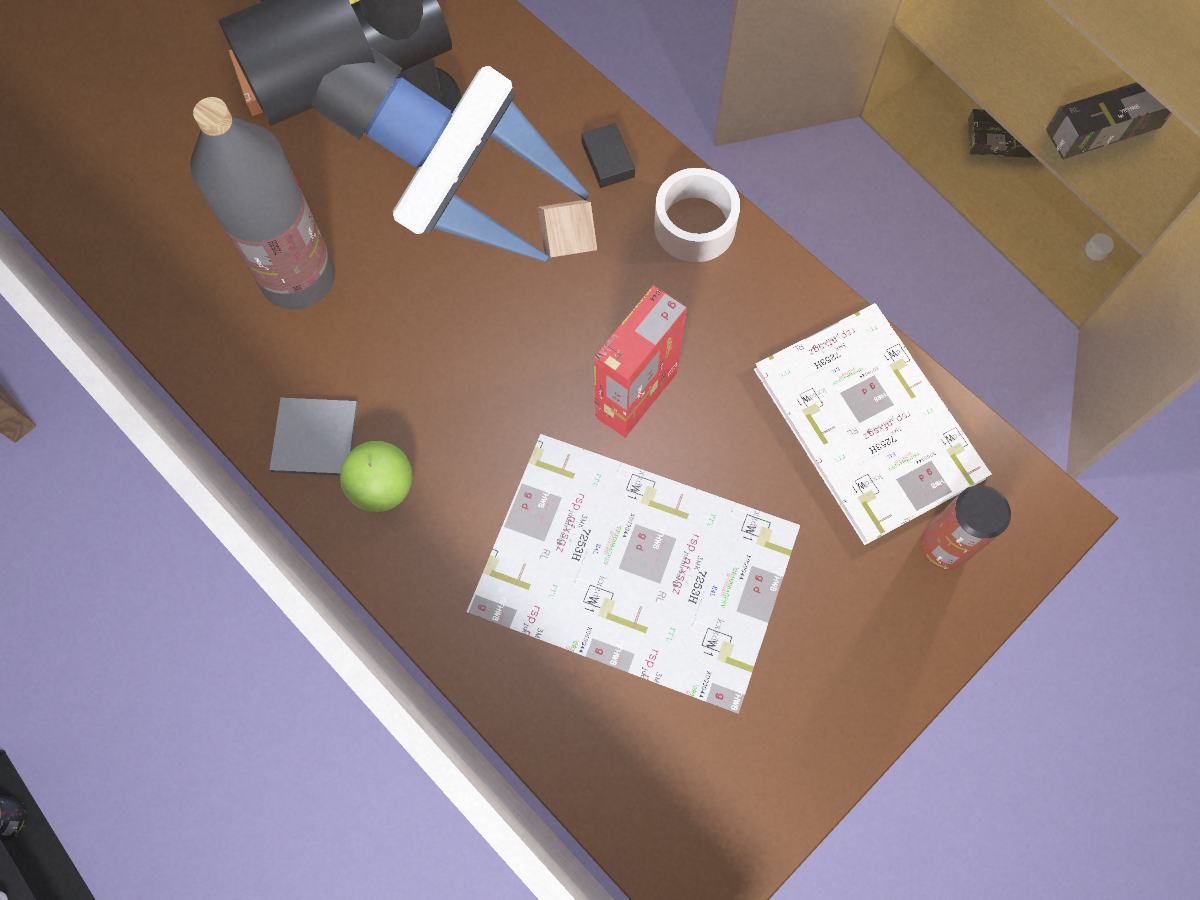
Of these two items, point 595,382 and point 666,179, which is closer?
point 595,382

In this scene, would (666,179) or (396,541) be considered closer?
(396,541)

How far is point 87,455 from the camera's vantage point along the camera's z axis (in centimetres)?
225.8

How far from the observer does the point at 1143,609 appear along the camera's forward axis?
2151 millimetres

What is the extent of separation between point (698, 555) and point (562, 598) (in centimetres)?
15.0

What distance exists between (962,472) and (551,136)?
62.0 centimetres

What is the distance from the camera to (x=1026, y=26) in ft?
7.26

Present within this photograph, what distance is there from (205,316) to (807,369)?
2.233 feet

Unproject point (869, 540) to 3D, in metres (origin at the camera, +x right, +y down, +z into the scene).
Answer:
(0.282, 0.095, 1.208)

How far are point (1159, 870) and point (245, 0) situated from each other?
1994mm

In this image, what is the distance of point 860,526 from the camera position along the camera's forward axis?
1.21 meters

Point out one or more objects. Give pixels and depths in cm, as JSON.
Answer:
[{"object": "cube", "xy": [567, 228], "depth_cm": 92.6}]

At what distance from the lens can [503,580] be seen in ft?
3.97

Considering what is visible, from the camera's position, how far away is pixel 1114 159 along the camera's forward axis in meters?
2.11

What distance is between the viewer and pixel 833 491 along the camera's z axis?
4.062 ft

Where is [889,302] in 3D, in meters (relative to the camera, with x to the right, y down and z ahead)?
(0.592, -0.301, 2.361)

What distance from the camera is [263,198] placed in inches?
43.66
